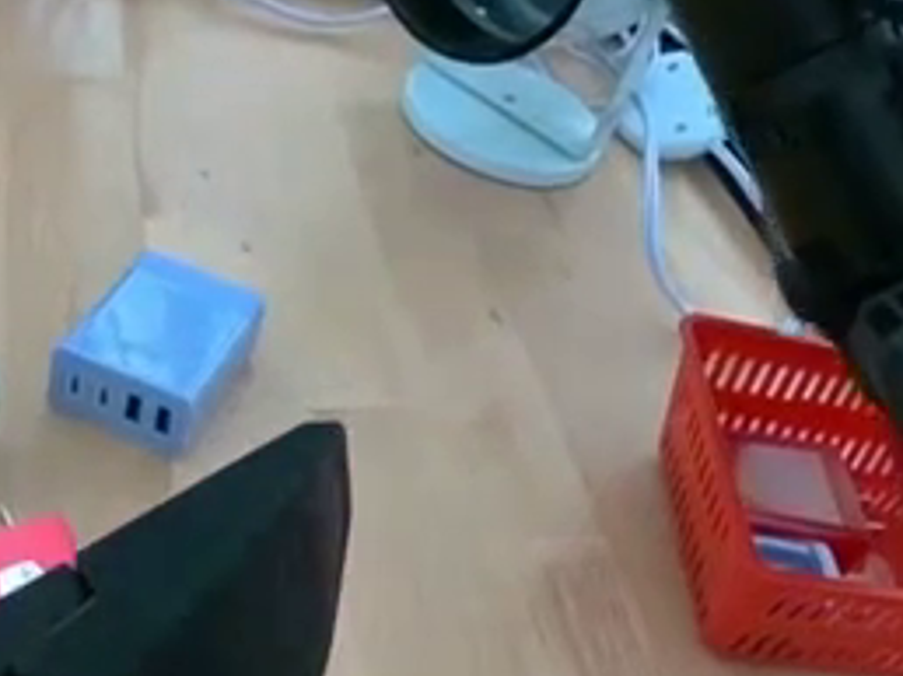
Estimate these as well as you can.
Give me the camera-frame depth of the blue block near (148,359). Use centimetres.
33.2 centimetres
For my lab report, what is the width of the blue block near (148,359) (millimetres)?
47 millimetres
